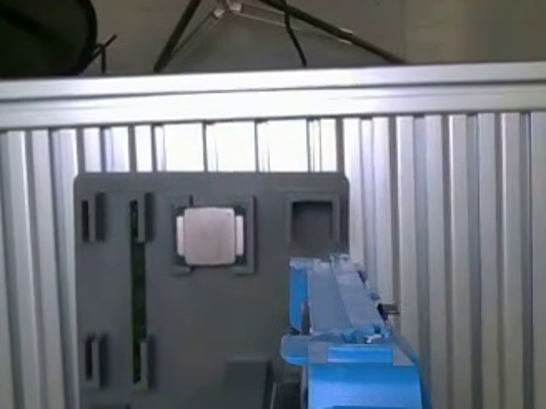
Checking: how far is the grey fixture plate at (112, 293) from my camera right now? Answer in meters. Approx. 0.495 meters
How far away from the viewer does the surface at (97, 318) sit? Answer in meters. Approx. 0.497 meters
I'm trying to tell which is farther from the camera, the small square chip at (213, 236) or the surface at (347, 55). The surface at (347, 55)
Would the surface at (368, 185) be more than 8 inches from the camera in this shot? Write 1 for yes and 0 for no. 1
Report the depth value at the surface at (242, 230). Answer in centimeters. Approx. 48.0 centimeters
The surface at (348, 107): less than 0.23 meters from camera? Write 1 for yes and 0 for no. 0
